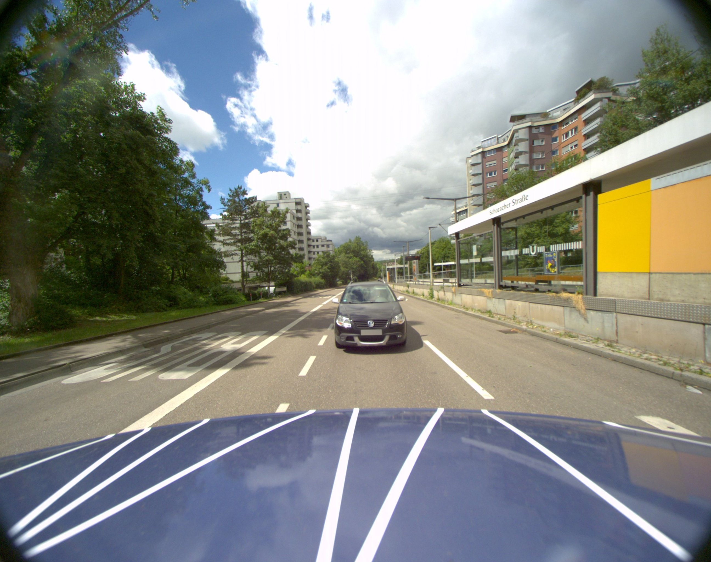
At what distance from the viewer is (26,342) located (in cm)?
719

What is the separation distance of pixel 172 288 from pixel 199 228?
6.19 meters

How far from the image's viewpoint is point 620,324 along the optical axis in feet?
15.2

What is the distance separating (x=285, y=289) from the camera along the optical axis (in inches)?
1073

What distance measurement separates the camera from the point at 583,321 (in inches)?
212

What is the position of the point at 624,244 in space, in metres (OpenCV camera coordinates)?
(4.85, -0.71, 4.53)

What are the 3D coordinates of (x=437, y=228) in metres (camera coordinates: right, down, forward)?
(5.47, -3.74, 16.92)

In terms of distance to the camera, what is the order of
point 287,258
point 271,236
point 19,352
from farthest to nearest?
1. point 287,258
2. point 271,236
3. point 19,352

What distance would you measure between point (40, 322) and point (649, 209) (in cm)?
1532

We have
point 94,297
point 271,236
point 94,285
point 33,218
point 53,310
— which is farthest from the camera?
point 271,236

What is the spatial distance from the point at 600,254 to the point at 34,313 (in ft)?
51.5

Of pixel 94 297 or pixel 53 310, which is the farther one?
pixel 94 297

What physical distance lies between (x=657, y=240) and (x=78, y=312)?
19.1m

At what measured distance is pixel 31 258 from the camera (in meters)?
7.90

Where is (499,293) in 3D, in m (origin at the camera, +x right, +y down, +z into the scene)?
(4.97, 0.32, 8.69)

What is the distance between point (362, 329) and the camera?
506 centimetres

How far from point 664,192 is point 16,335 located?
15.9 meters

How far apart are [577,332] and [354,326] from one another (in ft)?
16.2

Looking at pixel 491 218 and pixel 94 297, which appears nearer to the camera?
pixel 491 218

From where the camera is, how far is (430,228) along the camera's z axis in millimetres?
17071

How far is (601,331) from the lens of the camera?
5037mm

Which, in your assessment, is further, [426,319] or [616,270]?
[426,319]

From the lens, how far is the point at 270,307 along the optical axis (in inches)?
619
